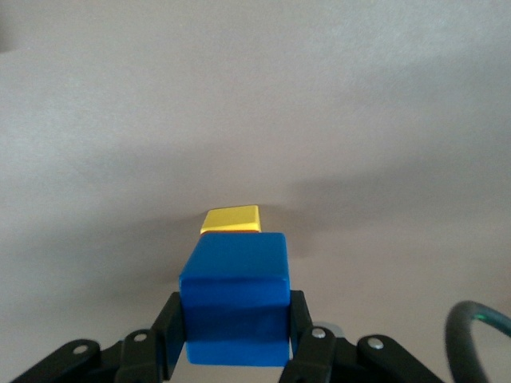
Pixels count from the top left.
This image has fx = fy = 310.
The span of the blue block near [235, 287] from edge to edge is 5 centimeters.
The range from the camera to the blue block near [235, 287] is 14 centimeters.
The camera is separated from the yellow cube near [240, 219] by 28 centimeters.
